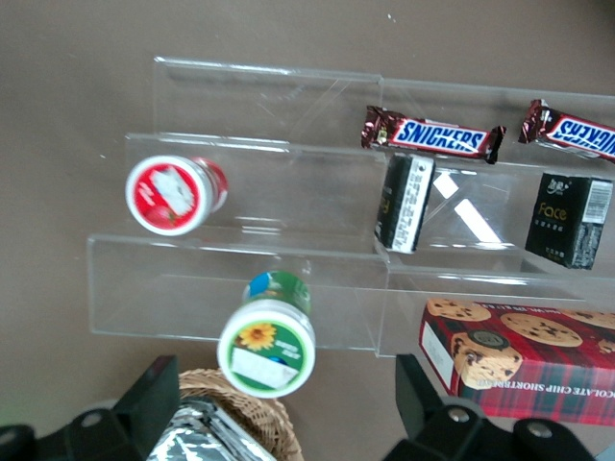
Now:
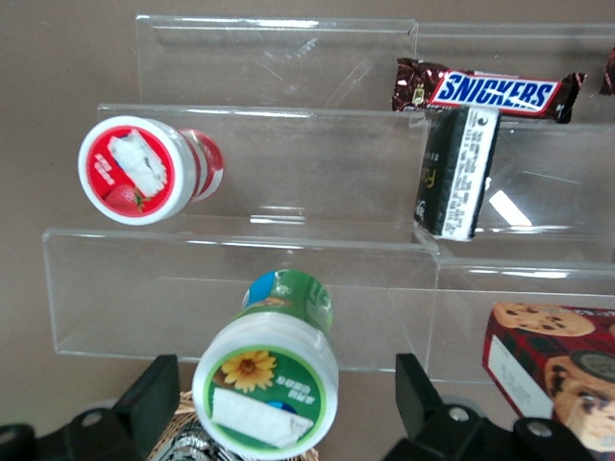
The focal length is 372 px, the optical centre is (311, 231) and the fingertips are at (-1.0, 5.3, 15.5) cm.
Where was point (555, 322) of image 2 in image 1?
[466, 312]
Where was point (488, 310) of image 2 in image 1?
[424, 304]
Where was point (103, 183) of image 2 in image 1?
[145, 204]
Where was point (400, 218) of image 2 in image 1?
[364, 233]
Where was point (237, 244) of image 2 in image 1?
[240, 251]
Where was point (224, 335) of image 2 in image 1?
[239, 314]
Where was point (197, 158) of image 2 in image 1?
[213, 186]
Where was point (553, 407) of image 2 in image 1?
[453, 364]
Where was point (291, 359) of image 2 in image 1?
[285, 329]
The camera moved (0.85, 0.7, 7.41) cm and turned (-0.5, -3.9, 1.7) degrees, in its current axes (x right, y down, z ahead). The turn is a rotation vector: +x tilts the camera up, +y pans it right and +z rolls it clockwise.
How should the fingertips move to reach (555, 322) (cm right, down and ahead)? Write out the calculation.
Match in image 1: (466, 312)
Lens distortion: small
With the camera's turn undone = (466, 312) rotated by (0.5, 3.9, -1.7) degrees = (499, 306)
Shift in x = 499 - 555 = -56 px
Pixels from centre = 499 - 311 = 188 px
Depth = (focal length * move right - pixels from centre * move ahead) / shift = (372 * 0.85 - 188 * 7.41) / (-56) = (316.2 - 1393.08) / (-56) = -1076.88 / (-56) = 19.2 cm
Right of the camera ≈ 12.8 cm
Down from the camera ≈ 4.8 cm
From the fingertips = (right, down, depth) - fingertips = (12.8, 4.8, 19.2) - (-1.0, 5.3, 15.5) = (13.8, -0.5, 3.7) cm
Between the fingers? no
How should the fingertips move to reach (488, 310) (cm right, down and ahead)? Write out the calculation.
Match in image 1: (424, 304)
Lens distortion: small
With the camera's turn undone = (424, 304) rotated by (0.5, 3.9, -1.7) degrees = (454, 298)
Shift in x = 454 - 488 = -34 px
Pixels from centre = 454 - 311 = 143 px
Depth = (focal length * move right - pixels from centre * move ahead) / shift = (372 * 0.85 - 143 * 7.41) / (-34) = (316.2 - 1059.63) / (-34) = -743.43 / (-34) = 21.9 cm
Right of the camera = (x - centre x) * depth / focal length = (488 - 311) * 21.9 / 372 = 10.4 cm
Down from the camera = (y - centre y) * depth / focal length = (310 - 231) * 21.9 / 372 = 4.7 cm
From the fingertips = (right, down, depth) - fingertips = (10.4, 4.7, 21.9) - (-1.0, 5.3, 15.5) = (11.4, -0.6, 6.4) cm
Between the fingers? no
